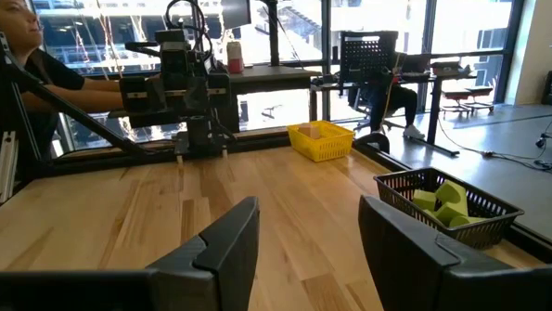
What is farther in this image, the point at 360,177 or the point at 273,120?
the point at 273,120

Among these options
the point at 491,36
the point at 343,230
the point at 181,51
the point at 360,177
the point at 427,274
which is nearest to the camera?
the point at 427,274

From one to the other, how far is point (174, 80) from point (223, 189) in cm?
21.8

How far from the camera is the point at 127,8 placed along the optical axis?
3097 mm

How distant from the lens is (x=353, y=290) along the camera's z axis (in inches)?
12.61

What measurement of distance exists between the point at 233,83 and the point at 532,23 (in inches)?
202.37

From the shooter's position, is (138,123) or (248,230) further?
(138,123)

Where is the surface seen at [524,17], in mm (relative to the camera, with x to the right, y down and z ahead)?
(3605, -2006, 4237)

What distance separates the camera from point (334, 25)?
144.37 inches

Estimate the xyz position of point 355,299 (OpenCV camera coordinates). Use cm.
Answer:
(8.3, 14.9, 30.8)

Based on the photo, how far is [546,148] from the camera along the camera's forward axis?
301.1 cm

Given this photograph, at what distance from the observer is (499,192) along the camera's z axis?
87.32 inches

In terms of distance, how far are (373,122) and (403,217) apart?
3.443m

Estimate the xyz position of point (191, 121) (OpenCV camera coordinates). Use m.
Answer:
(-0.193, -0.079, 0.698)

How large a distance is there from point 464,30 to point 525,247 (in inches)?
188.59

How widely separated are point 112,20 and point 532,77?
18.930 feet

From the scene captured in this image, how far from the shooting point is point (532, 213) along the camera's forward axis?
193.5cm

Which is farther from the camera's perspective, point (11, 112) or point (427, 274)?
point (11, 112)

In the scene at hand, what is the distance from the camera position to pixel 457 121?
409.9cm

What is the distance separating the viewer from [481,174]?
2.532 m

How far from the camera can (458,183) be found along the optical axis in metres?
0.432

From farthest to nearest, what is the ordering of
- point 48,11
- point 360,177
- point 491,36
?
1. point 491,36
2. point 48,11
3. point 360,177

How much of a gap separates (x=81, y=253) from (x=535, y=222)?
2.392m
